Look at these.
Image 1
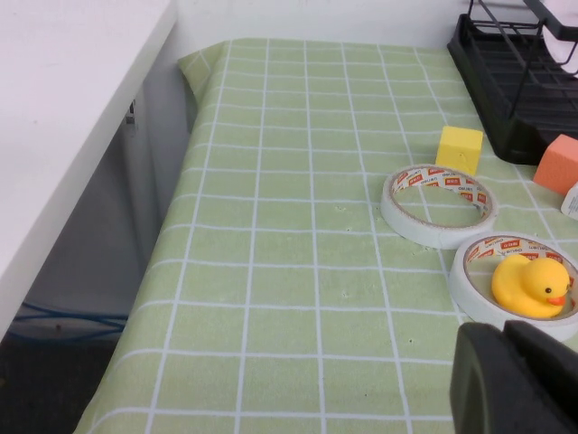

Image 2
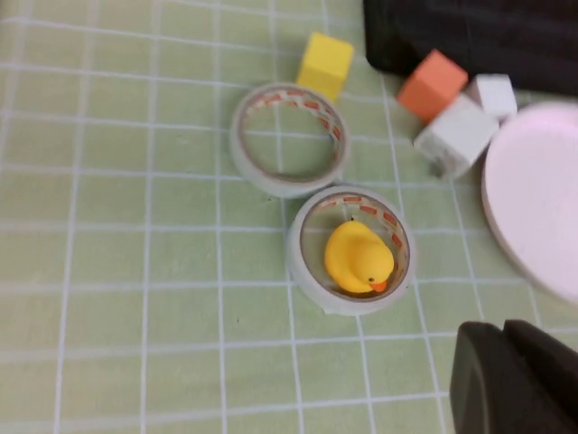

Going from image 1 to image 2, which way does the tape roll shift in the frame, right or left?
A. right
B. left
B
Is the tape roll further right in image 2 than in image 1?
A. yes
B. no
B
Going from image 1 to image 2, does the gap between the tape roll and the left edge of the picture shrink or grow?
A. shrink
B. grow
A
